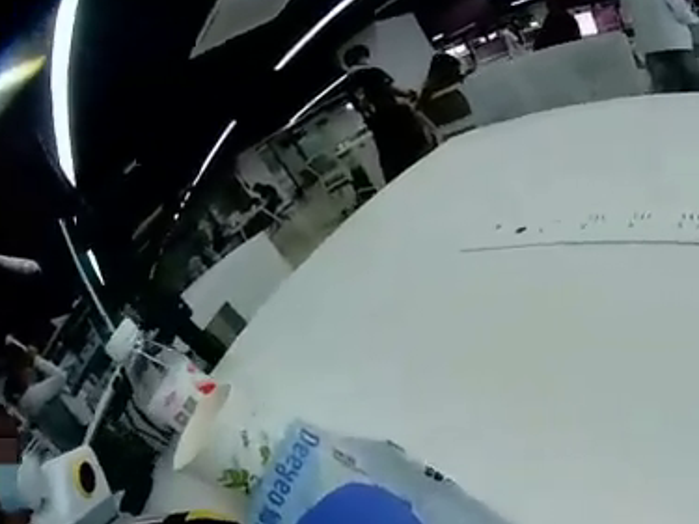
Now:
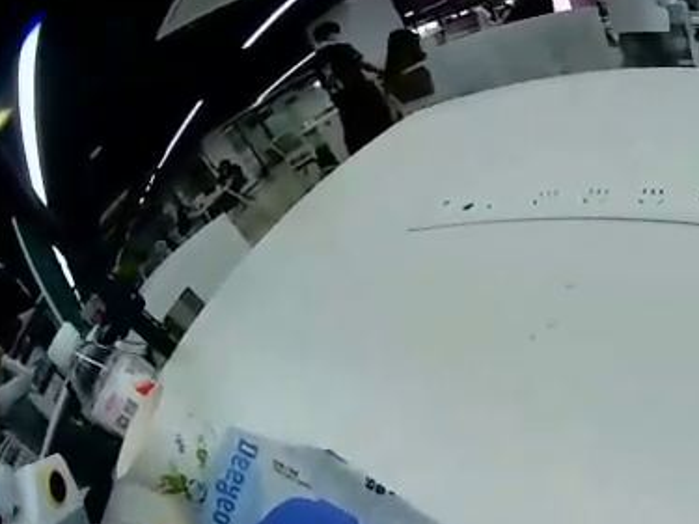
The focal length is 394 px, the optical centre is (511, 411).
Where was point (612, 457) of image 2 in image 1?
[650, 445]
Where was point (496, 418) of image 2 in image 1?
[546, 413]
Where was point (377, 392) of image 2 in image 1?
[432, 392]
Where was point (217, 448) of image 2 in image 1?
[279, 438]
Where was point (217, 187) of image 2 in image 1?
[252, 206]
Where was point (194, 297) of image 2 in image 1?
[232, 312]
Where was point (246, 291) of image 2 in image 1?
[294, 303]
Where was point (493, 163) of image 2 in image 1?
[533, 187]
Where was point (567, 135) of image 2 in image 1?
[602, 161]
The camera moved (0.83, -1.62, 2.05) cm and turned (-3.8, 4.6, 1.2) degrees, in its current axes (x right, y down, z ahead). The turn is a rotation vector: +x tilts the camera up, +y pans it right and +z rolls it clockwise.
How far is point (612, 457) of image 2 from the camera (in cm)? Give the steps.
In image 1: (650, 445)
Lens distortion: small
Without the rotation = (650, 445) rotated by (3.8, -4.6, -1.2) degrees = (615, 416)
Shift in y = 416 - 457 = -41 px
Pixels from centre = 416 - 411 = 5 px
Depth = (focal length * move down - pixels from centre * move ahead) / shift = (394 * (-1.62) - 5 * 2.05) / (-41) = (-638.28 - 10.25) / (-41) = -648.53 / (-41) = 15.8 cm
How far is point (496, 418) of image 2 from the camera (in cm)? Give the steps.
In image 1: (546, 413)
Lens distortion: small
Without the rotation = (546, 413) rotated by (3.8, -4.6, -1.2) degrees = (514, 386)
Shift in y = 386 - 418 = -32 px
Pixels from centre = 386 - 411 = -25 px
Depth = (focal length * move down - pixels from centre * move ahead) / shift = (394 * (-1.62) - (-25) * 2.05) / (-32) = (-638.28 - (-51.25)) / (-32) = -587.03 / (-32) = 18.3 cm
